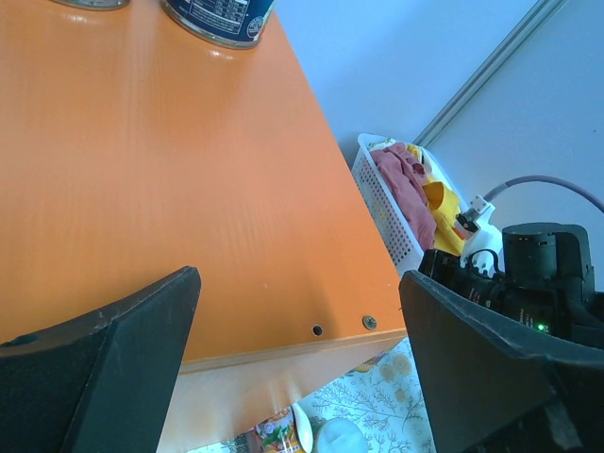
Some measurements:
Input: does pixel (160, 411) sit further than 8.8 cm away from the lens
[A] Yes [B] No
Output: [A]
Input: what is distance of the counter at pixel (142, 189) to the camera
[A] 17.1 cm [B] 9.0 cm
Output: [A]
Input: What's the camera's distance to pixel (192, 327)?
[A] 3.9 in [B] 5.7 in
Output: [B]
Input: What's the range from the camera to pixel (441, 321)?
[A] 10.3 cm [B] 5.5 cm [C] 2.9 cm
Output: [A]
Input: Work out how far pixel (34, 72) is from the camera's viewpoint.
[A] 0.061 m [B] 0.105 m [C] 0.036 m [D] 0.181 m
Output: [D]
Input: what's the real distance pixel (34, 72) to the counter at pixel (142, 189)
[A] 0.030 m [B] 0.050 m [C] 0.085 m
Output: [C]
